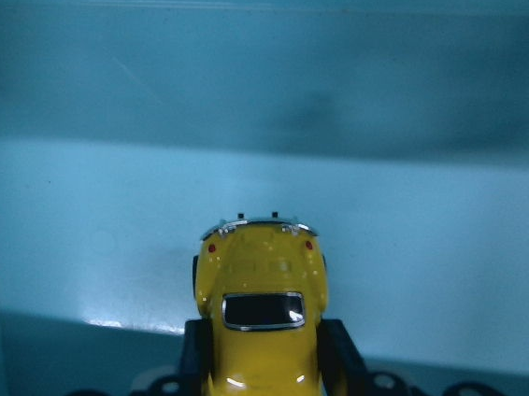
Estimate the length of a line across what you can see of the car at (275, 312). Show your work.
Physical size ≈ 4.2 cm
Edges: (199, 312), (322, 312)
Size in the image = 322 − 199 = 123 px
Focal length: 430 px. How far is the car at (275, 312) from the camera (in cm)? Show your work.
Depth = focal length × physical size / size in the image = 430 × 4.2 / 123 = 14.7 cm
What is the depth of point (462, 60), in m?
0.174
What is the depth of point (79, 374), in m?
0.240
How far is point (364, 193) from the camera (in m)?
0.193
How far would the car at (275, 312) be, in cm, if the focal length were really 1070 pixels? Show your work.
Depth = focal length × physical size / size in the image = 1070 × 4.2 / 123 = 36.5 cm
